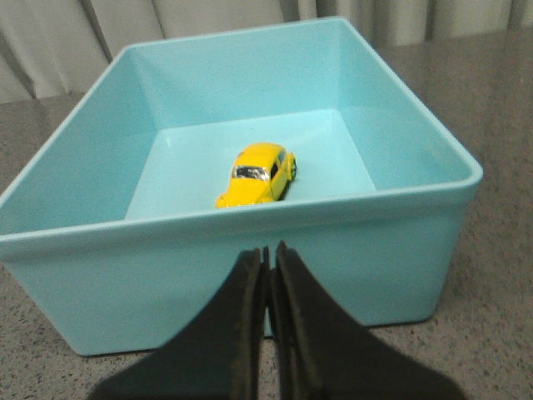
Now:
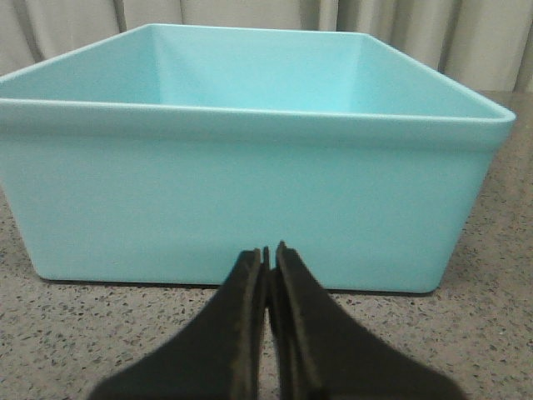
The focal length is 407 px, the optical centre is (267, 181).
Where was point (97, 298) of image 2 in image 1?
hidden
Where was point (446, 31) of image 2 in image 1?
out of view
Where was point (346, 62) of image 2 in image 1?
[330, 53]
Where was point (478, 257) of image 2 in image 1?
[472, 267]
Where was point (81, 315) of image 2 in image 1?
hidden
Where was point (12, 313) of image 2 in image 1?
[60, 395]
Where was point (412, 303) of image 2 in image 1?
[412, 332]
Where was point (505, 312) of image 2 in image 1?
[498, 330]
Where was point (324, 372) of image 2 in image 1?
on the gripper
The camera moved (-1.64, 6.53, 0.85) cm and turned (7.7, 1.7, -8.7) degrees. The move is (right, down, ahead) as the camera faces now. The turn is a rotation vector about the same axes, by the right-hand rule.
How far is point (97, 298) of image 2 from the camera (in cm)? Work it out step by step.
In image 1: hidden, so can't triangulate
Estimated depth ≈ 21.2 cm
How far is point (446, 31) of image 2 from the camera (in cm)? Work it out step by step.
In image 1: out of view, so can't triangulate
Estimated depth ≈ 66.4 cm
